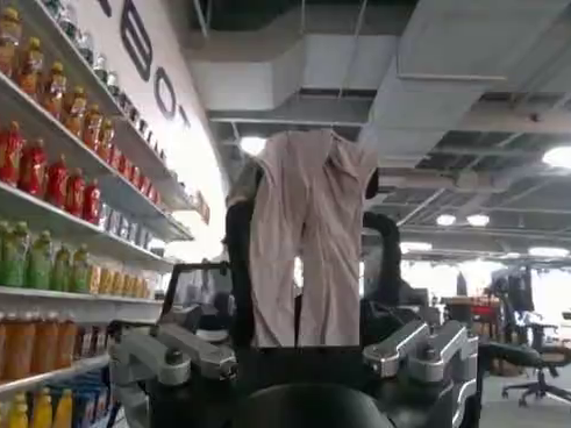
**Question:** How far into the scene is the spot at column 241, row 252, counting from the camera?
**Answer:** 653 millimeters

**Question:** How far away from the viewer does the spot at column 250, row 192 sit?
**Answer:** 684 millimeters

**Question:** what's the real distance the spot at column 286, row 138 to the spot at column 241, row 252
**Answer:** 227 millimeters

